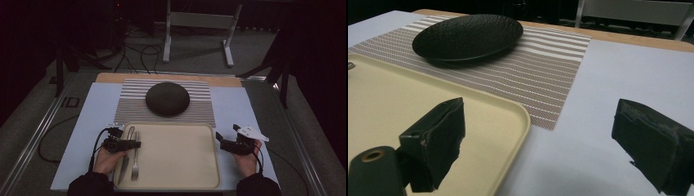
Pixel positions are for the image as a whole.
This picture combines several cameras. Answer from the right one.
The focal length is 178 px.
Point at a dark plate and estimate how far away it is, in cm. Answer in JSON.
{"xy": [470, 34], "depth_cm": 37.0}
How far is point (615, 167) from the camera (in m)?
0.161
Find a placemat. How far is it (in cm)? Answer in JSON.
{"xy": [540, 77], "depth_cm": 26.6}
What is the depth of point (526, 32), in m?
0.385
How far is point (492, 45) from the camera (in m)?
0.326
